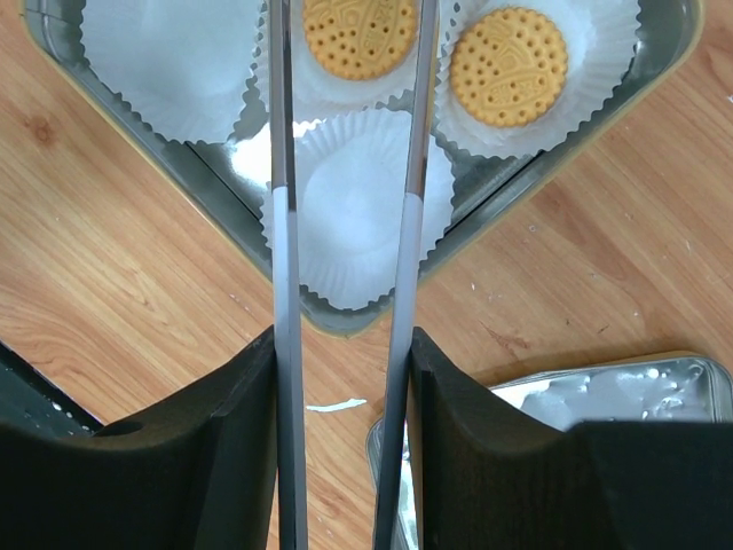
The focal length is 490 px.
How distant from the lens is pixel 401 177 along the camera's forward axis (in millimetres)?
224

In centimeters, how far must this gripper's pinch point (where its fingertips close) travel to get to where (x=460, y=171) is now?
11.0

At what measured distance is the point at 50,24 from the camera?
187 mm

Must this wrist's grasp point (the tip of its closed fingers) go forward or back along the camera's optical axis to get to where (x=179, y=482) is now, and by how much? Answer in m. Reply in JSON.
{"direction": "back", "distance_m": 0.090}

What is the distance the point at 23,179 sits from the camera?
0.254m

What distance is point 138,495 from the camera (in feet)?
0.168

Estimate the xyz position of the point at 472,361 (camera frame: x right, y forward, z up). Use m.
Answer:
(0.056, 0.260, -0.046)

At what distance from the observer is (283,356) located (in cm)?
12.3

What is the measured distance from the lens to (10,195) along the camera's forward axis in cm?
25.7

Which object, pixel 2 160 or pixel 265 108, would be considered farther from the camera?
pixel 2 160

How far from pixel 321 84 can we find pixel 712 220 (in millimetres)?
194

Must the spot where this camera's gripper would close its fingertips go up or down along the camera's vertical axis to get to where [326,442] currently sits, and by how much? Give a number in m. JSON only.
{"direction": "down", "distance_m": 0.076}

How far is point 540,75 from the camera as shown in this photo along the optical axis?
0.206m

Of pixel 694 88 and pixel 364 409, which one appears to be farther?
pixel 364 409

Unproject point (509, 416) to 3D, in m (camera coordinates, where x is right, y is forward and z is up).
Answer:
(0.023, 0.081, -0.023)

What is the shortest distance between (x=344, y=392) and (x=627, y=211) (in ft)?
0.558

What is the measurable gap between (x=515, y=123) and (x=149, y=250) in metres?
0.192

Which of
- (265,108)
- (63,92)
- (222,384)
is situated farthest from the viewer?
(63,92)

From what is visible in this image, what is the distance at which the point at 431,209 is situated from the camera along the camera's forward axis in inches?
8.72

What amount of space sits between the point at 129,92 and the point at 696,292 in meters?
0.279

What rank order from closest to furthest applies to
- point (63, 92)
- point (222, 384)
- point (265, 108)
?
point (222, 384) < point (265, 108) < point (63, 92)

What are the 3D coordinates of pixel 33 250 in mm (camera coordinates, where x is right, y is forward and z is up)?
(-180, 264, 13)

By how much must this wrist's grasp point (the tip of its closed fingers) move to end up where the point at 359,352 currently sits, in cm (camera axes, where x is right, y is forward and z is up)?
(0.2, 11.5, -2.3)

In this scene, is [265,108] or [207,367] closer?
[265,108]

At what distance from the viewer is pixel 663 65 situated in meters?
0.177

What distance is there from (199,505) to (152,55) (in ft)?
0.699

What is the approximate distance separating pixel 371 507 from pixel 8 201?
26.2 centimetres
